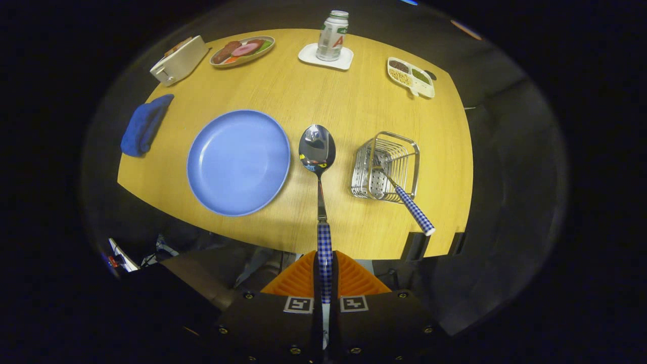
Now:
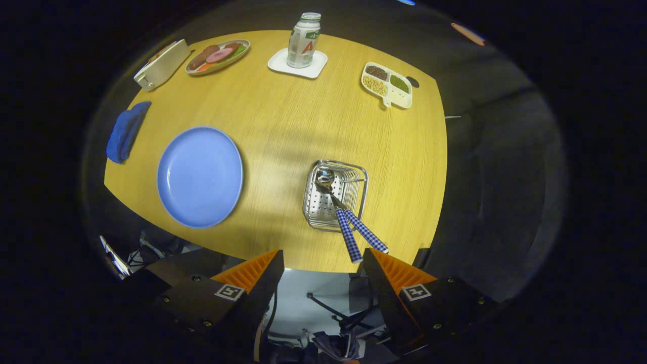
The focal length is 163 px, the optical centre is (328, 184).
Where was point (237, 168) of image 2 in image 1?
[283, 149]
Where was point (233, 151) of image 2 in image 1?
[278, 132]
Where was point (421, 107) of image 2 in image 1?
[442, 97]
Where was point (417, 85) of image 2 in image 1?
[435, 78]
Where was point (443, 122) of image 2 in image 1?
[463, 110]
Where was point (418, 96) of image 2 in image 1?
[438, 87]
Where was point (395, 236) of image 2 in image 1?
[435, 218]
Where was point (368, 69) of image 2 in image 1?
[391, 63]
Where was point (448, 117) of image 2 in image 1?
[465, 108]
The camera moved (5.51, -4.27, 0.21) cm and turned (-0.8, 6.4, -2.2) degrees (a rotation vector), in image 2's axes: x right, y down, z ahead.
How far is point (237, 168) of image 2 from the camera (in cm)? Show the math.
Match in image 1: (283, 149)
Lens distortion: too large to triangulate
Depth ≈ 25.8 cm
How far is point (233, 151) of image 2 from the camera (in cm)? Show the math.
Match in image 1: (278, 132)
Lens distortion: too large to triangulate
Depth ≈ 25.4 cm
